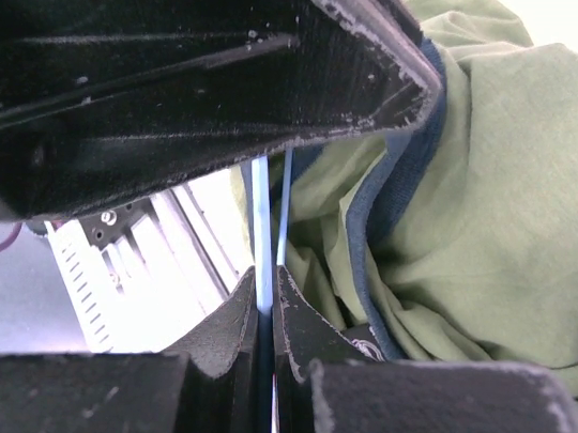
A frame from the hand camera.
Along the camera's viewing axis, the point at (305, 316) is 9.9 cm out.
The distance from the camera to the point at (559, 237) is 15.4 cm.
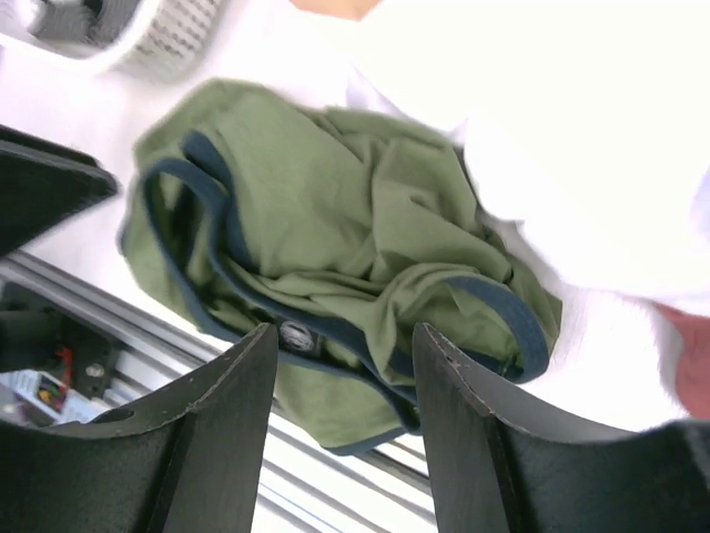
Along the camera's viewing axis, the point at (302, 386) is 34.2 cm out.
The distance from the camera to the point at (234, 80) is 39.8 cm.
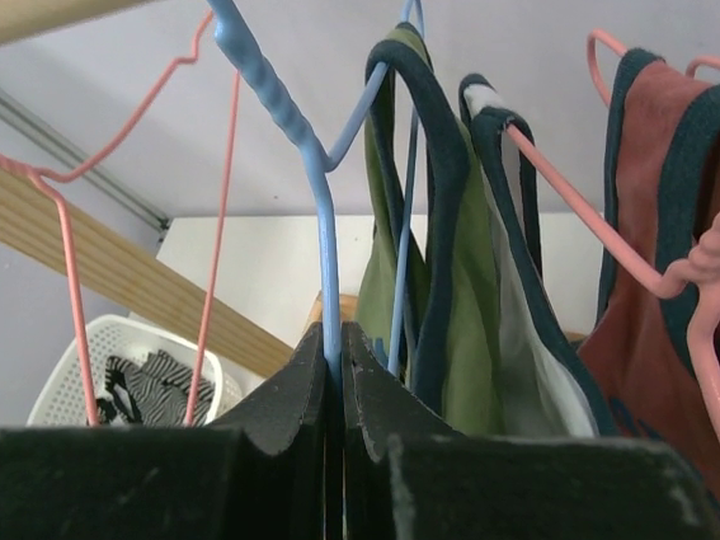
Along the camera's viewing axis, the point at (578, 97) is 48.8 cm out.
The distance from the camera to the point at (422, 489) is 3.1 cm.
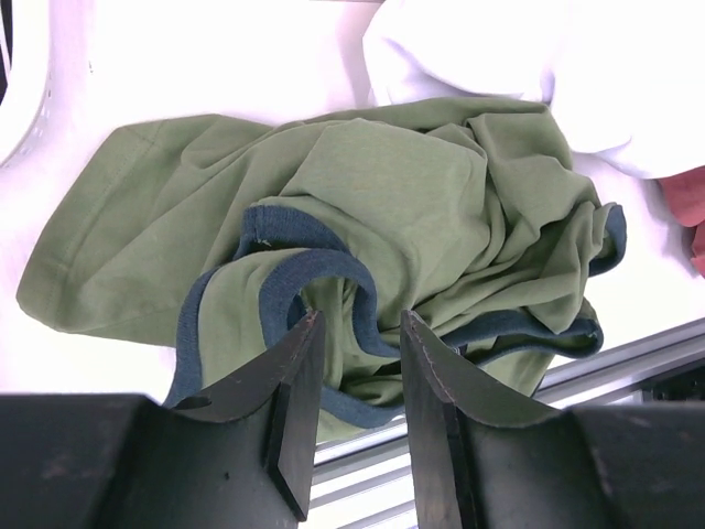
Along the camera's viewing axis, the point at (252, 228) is 20.6 cm out.
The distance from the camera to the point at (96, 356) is 26.8 cm.
